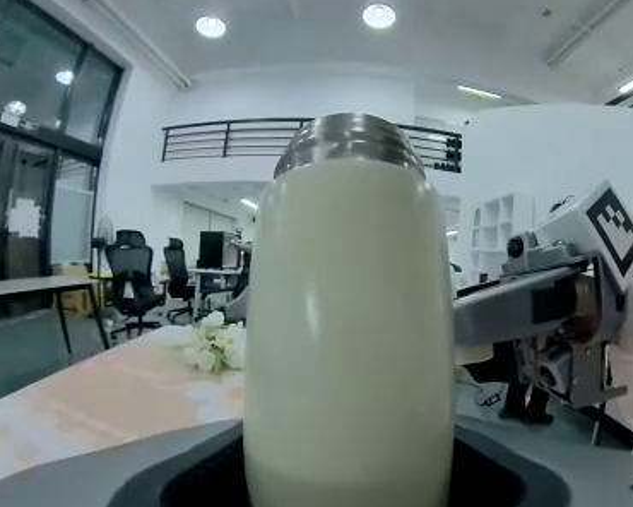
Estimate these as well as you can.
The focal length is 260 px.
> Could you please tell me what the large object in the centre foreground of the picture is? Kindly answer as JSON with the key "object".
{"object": "bottle"}
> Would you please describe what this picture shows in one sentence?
A pale cream-green bottle with a silver metallic top stands close to the camera, with white flowers on a table, robotic equipment, and office chairs and desks in a bright white room behind it.
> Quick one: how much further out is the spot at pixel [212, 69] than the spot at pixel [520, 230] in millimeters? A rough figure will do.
2530
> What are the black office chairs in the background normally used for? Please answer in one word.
Sitting
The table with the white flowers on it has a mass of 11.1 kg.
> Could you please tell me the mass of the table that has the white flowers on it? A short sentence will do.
The table has a mass of 11.1 kg.
